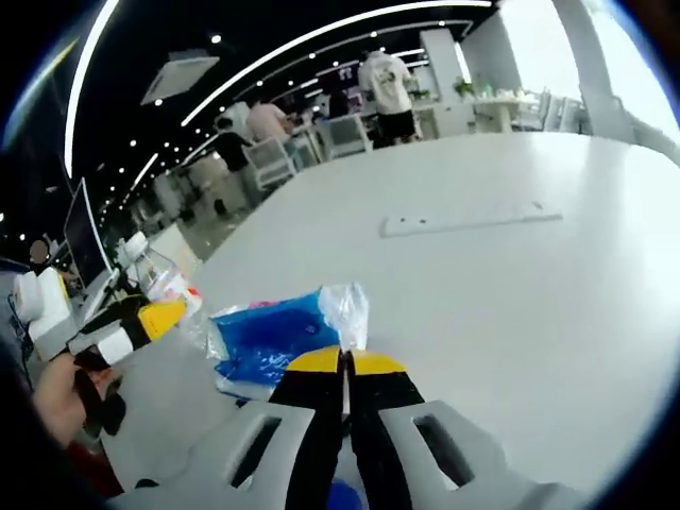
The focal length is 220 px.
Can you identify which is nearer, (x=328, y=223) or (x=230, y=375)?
(x=230, y=375)

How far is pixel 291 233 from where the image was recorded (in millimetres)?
445

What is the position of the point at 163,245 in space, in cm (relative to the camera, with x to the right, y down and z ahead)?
(-141.7, -3.7, 134.2)

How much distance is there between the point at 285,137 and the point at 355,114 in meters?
1.08

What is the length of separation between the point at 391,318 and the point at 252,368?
135 millimetres

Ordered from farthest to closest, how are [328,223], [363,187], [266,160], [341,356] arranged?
[266,160] > [363,187] > [328,223] > [341,356]

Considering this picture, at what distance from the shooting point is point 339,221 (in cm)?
41.4

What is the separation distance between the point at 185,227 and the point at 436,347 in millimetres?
5391

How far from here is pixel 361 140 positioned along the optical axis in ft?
6.71

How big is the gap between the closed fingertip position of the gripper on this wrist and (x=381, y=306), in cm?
10.2

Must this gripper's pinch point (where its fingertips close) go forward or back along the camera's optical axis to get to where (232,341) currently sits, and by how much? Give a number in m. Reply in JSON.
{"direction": "forward", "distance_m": 0.027}

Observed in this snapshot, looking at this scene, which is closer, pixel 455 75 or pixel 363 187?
pixel 363 187

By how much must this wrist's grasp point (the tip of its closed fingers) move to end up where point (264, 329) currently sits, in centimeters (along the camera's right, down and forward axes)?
(-6.8, 0.0, 1.7)

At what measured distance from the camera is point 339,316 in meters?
0.12

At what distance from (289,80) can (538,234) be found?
19.493 ft

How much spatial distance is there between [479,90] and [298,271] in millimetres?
3462

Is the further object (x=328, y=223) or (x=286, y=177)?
(x=286, y=177)

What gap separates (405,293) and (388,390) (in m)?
0.16

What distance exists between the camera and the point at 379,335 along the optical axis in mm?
198

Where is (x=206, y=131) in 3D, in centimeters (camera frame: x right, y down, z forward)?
(-323.4, -280.6, 401.9)

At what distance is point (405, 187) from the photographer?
44.4 centimetres

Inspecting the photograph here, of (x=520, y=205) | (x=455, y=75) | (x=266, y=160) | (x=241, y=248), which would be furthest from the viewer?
(x=455, y=75)

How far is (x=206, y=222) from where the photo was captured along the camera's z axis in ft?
13.77

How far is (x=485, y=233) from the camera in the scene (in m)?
0.25

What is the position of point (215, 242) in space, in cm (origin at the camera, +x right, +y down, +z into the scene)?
(-205.6, -12.6, 317.0)

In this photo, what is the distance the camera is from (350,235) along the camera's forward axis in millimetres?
362

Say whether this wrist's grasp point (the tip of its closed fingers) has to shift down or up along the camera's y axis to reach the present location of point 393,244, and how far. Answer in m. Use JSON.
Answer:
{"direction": "up", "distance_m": 0.063}
